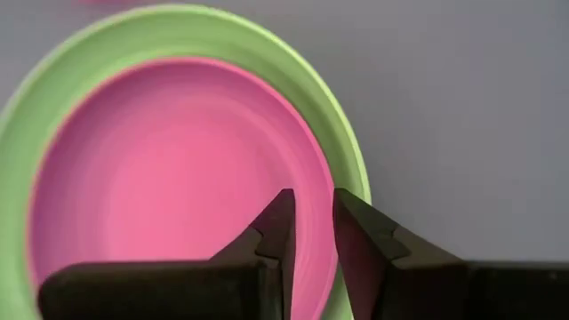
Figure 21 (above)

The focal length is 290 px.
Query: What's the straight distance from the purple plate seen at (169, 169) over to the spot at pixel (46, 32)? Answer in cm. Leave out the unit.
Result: 17.9
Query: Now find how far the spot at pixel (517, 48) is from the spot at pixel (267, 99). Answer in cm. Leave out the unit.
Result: 15.3
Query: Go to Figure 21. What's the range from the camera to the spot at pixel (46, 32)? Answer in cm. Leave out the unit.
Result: 24.5
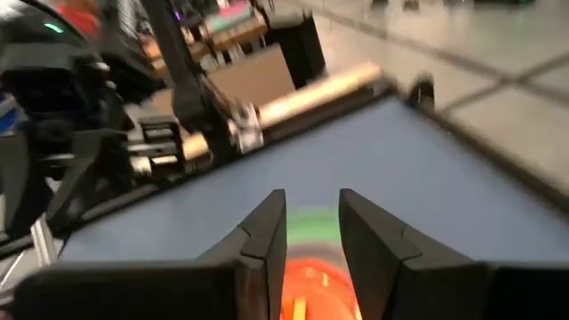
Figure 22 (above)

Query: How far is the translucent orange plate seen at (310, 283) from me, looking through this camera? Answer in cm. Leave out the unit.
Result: 31.3
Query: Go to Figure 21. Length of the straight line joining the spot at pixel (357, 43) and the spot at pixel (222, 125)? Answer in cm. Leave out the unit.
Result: 10.3
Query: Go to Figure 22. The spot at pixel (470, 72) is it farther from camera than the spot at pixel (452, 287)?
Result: Yes
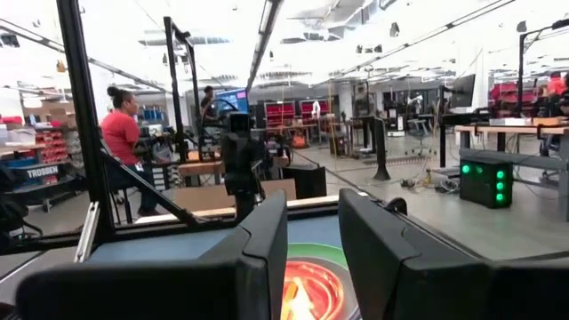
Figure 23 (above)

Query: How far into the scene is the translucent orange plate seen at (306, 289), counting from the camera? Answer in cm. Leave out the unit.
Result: 43.0
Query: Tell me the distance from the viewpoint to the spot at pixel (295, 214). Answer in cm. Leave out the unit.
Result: 79.8
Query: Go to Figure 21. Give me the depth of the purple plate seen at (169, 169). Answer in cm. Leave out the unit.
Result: 19.1
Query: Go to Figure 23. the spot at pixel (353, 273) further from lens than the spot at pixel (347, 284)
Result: No
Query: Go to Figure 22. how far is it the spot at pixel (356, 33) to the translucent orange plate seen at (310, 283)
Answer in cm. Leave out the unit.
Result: 385.0
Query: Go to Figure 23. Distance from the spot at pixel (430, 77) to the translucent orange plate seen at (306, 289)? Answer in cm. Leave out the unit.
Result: 604.3
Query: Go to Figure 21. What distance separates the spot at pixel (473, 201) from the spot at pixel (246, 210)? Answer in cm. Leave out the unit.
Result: 13.5
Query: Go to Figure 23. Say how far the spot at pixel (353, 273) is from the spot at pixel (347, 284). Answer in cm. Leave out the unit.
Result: 37.2
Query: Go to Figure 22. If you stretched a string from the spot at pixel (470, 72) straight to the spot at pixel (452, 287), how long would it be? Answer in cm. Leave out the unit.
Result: 258.0
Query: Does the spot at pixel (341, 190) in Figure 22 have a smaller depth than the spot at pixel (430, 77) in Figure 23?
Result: Yes
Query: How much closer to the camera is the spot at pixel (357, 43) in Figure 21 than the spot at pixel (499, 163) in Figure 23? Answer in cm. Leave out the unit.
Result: 286.8
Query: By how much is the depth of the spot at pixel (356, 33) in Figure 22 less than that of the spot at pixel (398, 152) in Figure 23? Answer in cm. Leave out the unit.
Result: 195.7
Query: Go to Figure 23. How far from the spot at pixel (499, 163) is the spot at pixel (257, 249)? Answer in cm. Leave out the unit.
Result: 378.1
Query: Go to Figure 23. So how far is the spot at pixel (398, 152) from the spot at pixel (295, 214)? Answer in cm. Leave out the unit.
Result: 528.0
